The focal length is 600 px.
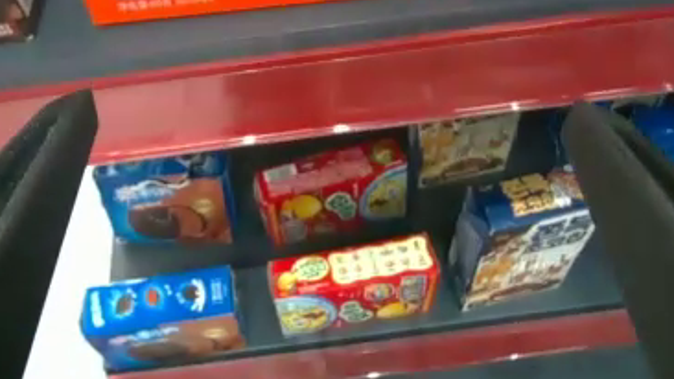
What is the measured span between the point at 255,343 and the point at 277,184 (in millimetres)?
156

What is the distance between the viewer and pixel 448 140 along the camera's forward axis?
0.626m

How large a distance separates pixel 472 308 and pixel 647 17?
0.399 metres

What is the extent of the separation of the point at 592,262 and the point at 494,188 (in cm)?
19.4

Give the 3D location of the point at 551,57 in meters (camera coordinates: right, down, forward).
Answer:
(0.094, -0.059, 0.271)

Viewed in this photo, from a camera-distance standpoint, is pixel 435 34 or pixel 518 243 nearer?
pixel 435 34

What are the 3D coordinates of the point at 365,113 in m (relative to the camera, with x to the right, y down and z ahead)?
(0.012, -0.035, 0.270)

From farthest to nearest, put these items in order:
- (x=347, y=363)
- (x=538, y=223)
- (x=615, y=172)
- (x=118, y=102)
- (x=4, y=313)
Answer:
(x=347, y=363), (x=538, y=223), (x=118, y=102), (x=615, y=172), (x=4, y=313)

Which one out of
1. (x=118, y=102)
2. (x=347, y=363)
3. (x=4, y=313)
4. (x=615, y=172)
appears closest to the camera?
(x=4, y=313)

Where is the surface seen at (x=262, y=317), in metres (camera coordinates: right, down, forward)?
(-0.076, 0.128, 0.609)

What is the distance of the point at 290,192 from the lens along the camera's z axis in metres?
0.596

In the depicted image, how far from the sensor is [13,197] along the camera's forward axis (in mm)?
89

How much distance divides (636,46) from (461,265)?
33.5 centimetres

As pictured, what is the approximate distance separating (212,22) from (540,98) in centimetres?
15.3

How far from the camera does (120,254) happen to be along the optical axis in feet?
2.093

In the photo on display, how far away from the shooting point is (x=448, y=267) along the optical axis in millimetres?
624

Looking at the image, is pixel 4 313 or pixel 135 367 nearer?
pixel 4 313

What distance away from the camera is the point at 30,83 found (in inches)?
9.74

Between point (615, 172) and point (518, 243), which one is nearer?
point (615, 172)

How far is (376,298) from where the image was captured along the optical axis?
0.571 meters

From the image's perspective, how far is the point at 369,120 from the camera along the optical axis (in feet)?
0.893

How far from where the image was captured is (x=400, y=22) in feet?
0.851

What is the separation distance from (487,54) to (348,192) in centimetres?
35.9
